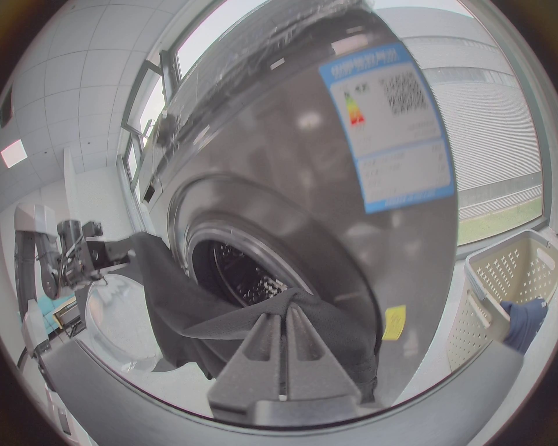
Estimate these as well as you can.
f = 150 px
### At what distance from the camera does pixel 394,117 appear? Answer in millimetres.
The camera is 64 millimetres from pixel 394,117.

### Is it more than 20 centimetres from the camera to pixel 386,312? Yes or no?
No

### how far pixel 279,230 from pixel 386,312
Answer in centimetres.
Around 13 centimetres, point to point.

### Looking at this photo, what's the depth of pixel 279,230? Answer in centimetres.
Looks like 15 centimetres.

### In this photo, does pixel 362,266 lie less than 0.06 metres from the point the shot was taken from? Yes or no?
No

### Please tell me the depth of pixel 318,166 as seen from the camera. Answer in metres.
It's about 0.10 metres away.

